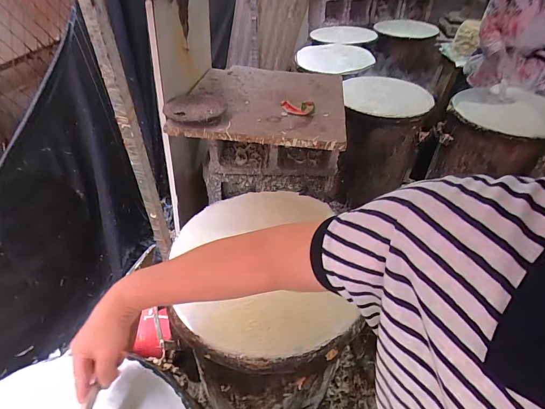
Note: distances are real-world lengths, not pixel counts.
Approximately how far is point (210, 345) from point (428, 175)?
128.4 cm

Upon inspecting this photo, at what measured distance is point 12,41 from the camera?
1103mm

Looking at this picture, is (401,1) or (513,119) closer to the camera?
(513,119)

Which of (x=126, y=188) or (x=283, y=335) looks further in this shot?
(x=126, y=188)

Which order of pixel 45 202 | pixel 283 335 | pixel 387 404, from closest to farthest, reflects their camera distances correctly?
pixel 387 404, pixel 283 335, pixel 45 202

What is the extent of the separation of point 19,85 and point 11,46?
0.411 feet

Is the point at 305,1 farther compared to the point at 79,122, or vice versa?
the point at 305,1

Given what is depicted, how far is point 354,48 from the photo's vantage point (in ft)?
5.479

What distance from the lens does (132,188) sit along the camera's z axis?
66.37 inches

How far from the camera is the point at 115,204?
1.666 metres

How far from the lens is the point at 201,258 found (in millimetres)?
403

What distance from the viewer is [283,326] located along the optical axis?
52.6 cm

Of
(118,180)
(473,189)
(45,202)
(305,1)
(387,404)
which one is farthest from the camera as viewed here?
(305,1)

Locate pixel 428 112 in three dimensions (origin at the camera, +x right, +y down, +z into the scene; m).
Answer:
(0.568, -0.334, 1.185)

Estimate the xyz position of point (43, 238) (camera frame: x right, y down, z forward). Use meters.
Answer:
(-0.858, 0.128, 1.217)

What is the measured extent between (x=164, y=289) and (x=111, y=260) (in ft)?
4.296

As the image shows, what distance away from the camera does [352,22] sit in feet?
6.895

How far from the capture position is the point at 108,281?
5.255ft

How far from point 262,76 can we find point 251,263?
2.639ft

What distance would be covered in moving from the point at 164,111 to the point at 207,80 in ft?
0.810

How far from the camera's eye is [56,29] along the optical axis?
4.124 ft

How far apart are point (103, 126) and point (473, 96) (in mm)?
1525

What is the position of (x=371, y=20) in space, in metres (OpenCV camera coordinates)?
(0.640, -1.189, 2.104)
